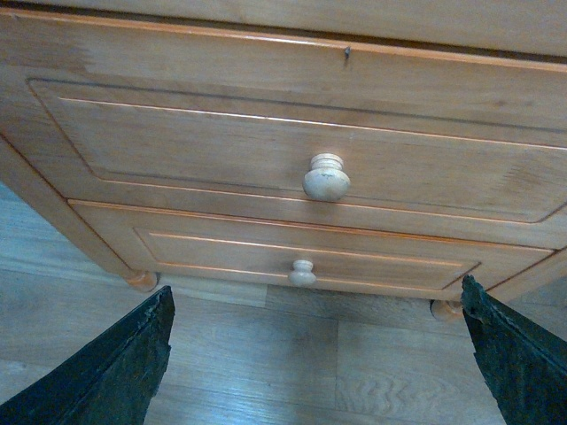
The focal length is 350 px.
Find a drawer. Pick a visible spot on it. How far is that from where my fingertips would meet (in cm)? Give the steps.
Where the fingertips would meet: pixel (311, 296), depth ≈ 10.0 cm
Drawer: pixel (221, 247), depth ≈ 31.4 cm
Ahead = object depth - fingertip depth = 31.4 - 10.0 = 21.4 cm
Right of the fingertips ≈ -6.3 cm
Down from the fingertips ≈ 0.5 cm
Distance = √(ahead² + right² + down²) = √(21.4² + (-6.3)² + 0.5²) = 22.3 cm
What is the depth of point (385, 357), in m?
0.473
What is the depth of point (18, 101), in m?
0.174
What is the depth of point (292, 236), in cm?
28.2
